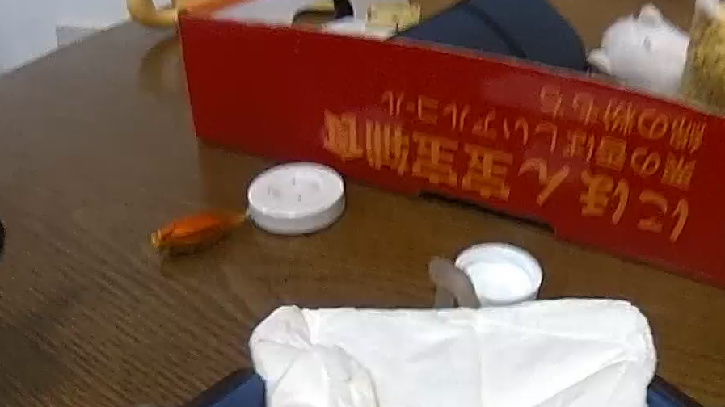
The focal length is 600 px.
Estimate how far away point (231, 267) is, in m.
0.21
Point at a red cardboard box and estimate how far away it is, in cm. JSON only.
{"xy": [524, 171], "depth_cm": 22.4}
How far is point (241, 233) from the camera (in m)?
0.23
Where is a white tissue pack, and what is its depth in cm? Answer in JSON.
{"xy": [455, 404], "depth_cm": 11.4}
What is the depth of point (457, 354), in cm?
12.5
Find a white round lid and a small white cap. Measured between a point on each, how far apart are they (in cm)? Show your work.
White round lid: at (295, 199), depth ≈ 23.5 cm
Small white cap: at (499, 275), depth ≈ 20.2 cm
Difference in the image plane ≈ 8.3 cm
Depth difference = 23.5 - 20.2 = 3.3 cm
Total distance = √(difference in the image plane² + depth difference²) = √(8.3² + 3.3²) = 8.9 cm
